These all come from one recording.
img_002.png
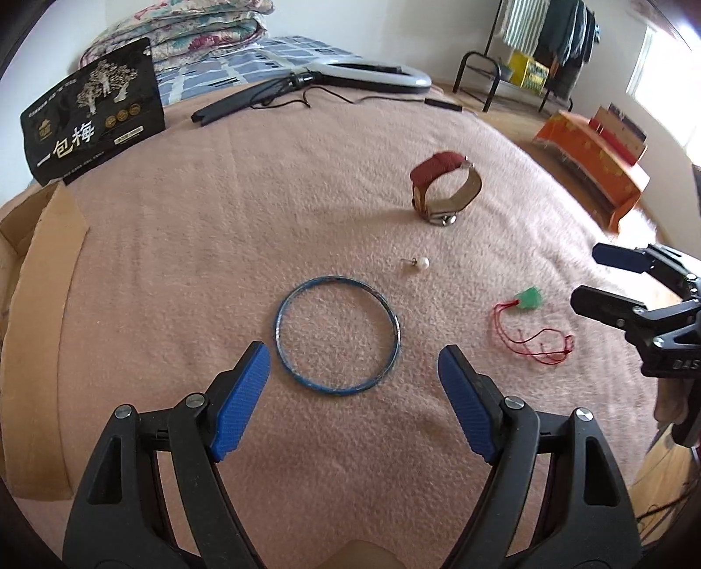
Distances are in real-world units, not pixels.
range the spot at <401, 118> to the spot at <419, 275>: 0.259 m
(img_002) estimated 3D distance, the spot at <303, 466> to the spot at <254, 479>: 0.026 m
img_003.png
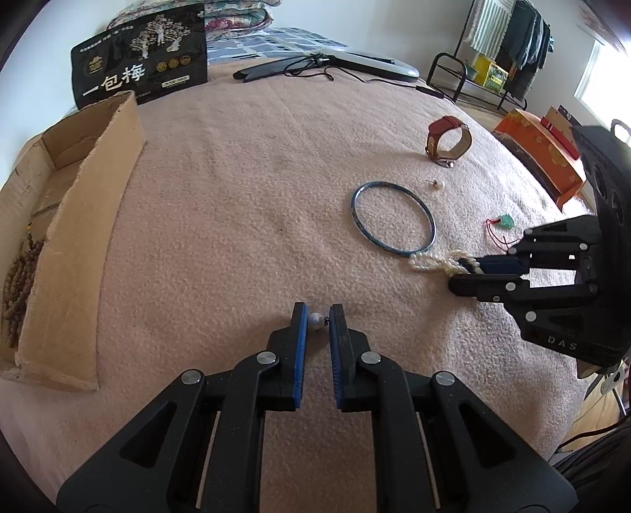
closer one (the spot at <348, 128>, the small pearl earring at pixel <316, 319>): the small pearl earring at pixel <316, 319>
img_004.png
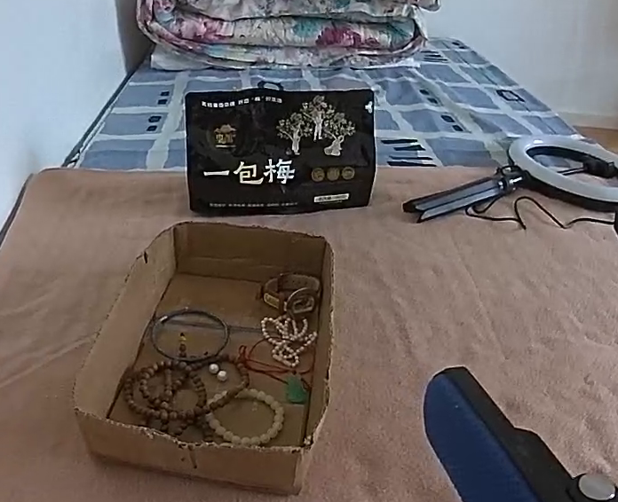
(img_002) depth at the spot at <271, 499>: 0.092 m
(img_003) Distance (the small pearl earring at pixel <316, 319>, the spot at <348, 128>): 0.209 m
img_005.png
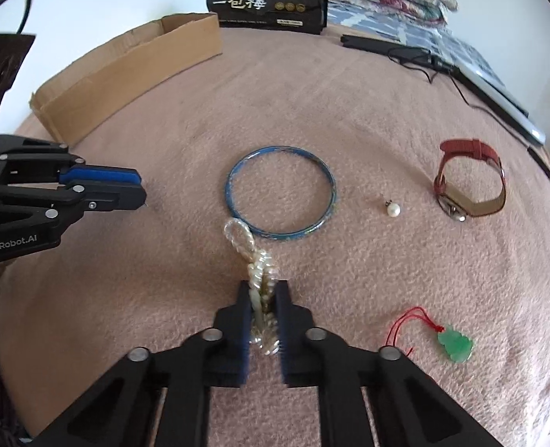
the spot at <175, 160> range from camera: 0.163 m
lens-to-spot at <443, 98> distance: 0.233 m
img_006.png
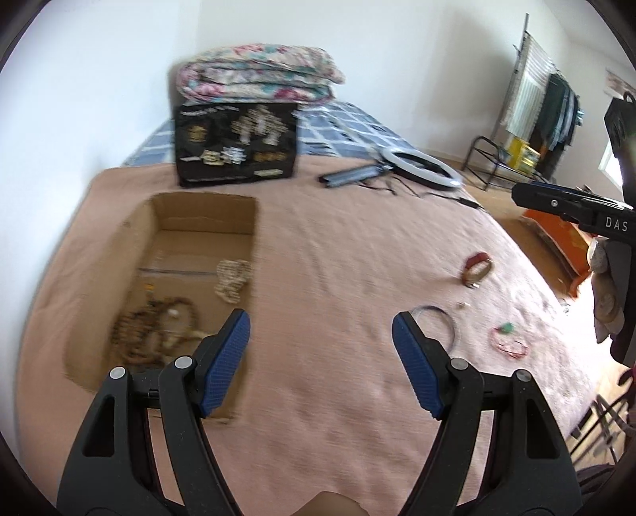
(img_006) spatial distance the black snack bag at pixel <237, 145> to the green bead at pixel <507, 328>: 0.536 m
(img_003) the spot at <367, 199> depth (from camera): 0.181 m
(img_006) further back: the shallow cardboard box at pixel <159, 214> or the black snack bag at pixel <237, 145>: the black snack bag
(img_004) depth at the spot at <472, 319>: 0.531 m
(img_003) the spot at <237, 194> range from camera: 0.166 m
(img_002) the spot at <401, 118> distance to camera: 0.316 m
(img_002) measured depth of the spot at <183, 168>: 0.217 m
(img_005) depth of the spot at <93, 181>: 0.111 m
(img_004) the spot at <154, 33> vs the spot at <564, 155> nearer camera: the spot at <564, 155>
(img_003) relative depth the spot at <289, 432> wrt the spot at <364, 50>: -1.215 m
